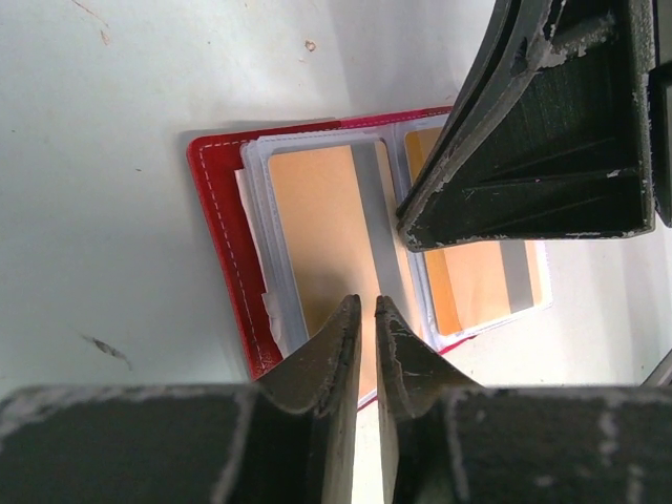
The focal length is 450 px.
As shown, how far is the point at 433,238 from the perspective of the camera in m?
0.160

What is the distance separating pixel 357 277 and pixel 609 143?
0.087 metres

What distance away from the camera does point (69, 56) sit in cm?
11.7

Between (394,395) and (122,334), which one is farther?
(122,334)

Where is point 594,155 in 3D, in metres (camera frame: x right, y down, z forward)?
(0.074, -0.028, 0.123)

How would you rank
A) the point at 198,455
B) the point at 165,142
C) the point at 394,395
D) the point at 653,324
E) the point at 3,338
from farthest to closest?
the point at 653,324, the point at 165,142, the point at 3,338, the point at 394,395, the point at 198,455

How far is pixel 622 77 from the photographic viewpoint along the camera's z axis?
0.337 ft

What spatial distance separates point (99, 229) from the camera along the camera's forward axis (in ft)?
0.396

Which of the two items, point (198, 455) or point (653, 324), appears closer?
point (198, 455)

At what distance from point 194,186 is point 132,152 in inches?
0.72

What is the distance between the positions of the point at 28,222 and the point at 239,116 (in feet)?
0.210

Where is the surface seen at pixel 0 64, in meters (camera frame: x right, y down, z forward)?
(-0.077, -0.043, 0.110)

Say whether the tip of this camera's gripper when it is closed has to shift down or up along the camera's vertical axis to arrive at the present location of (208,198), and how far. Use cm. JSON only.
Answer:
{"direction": "up", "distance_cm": 3.4}

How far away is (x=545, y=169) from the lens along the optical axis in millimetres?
131

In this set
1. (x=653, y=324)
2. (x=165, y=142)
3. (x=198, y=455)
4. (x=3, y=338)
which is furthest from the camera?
(x=653, y=324)

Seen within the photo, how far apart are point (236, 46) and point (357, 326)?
9.4cm

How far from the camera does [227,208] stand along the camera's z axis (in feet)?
0.445

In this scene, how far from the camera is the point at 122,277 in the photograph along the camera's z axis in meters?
0.124

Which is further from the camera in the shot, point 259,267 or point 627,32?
point 259,267

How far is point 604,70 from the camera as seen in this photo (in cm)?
10.9

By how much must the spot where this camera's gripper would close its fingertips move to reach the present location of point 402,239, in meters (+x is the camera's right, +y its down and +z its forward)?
(0.015, -0.023, 0.016)

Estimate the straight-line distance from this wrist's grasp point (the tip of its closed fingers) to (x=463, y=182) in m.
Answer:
0.051

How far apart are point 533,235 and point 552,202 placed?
1.3cm

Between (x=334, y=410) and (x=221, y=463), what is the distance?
0.128 feet

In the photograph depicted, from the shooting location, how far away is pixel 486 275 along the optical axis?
187 millimetres

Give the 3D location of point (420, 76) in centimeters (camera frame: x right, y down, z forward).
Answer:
(3.7, -7.6, 19.2)

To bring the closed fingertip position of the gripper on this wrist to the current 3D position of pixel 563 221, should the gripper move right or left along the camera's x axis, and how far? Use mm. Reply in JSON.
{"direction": "right", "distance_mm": 63}
